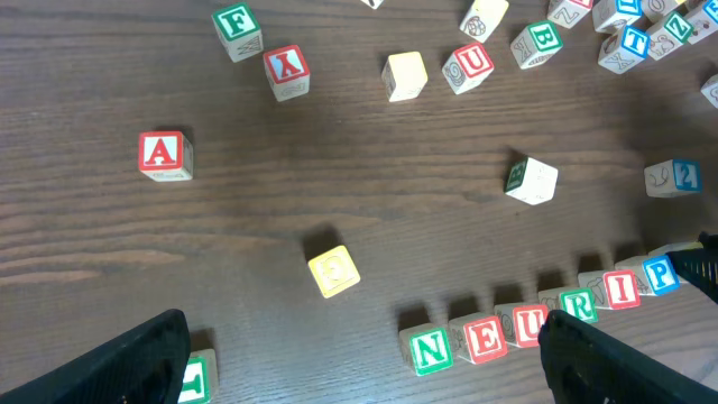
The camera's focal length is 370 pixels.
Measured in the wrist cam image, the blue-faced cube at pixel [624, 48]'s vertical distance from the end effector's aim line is 5 centimeters up.
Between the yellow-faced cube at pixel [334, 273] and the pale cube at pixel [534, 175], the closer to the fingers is the yellow-faced cube.
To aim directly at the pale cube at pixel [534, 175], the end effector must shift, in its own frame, down.
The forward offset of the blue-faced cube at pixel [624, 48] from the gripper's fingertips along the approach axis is 32 centimeters.
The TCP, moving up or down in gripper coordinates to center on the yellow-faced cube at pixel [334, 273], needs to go 9 centimeters down.
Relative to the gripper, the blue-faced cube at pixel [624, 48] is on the right.
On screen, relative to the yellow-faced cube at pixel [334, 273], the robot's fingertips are lower.
